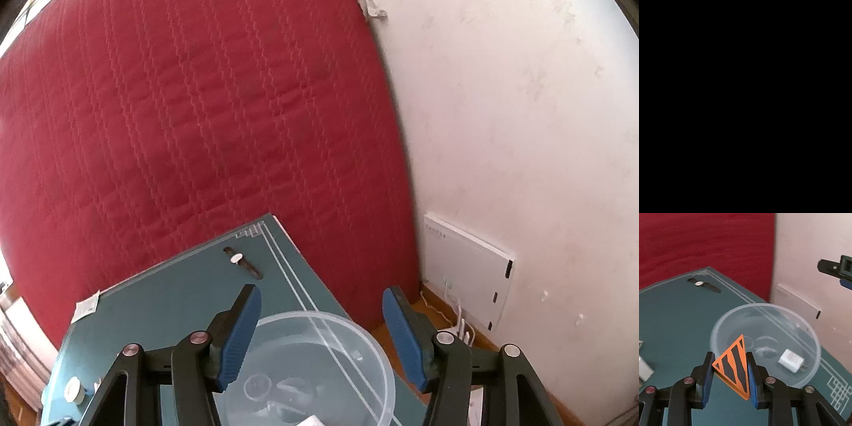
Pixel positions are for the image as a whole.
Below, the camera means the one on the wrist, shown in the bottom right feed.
### Is the gap between the camera and the wristwatch at column 703, row 283 smaller than 30 cm?
no

### Is it the teal bench at column 671, row 321 or the white charger at column 790, row 361 that's closer to the camera?
the white charger

### Depth of the spot at column 731, row 246 from the viewer? In centimetres, please.
~63.2 cm

### So how far away from us is the spot at column 641, row 226 in this picture? In centimetres, please.
~30.7 cm

### Give the depth of the spot at column 747, row 308 relative to the camera. In centimetres, please.
~31.8 cm

### Which one is deeper in the image, the spot at column 680, row 335 or the spot at column 824, row 323?
the spot at column 824, row 323

### Can you tell how far the spot at column 728, row 246 is from the camera? In centimetres, please.
~62.1 cm

### Let me know the depth of the spot at column 681, row 267. In centimetres, please.
~53.7 cm

